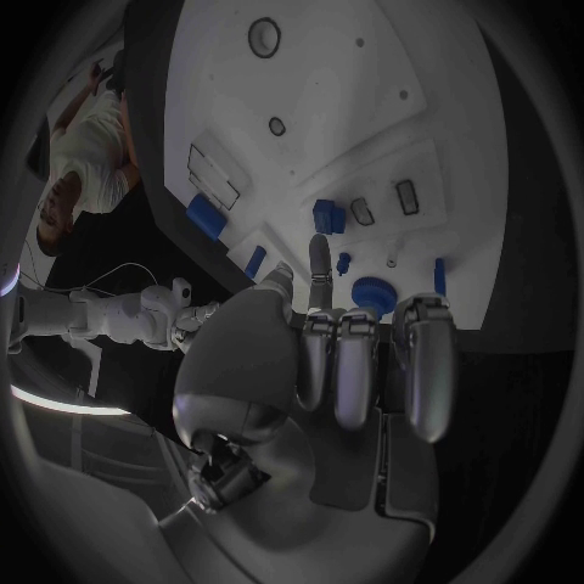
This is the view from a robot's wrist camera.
Question: Is the spot at (426, 269) or the spot at (330, 113) the nearer one? Tell me briefly.
Answer: The spot at (330, 113), I think.

Question: How far does the spot at (406, 153) lie from the point of view of this shot? [inches] Tell me briefly.
Answer: Somewhere near 2.8 in.

Question: From where this photo was taken, how far away is the spot at (159, 185)? [inches] Tell me briefly.
Answer: I'd say 9.5 in.

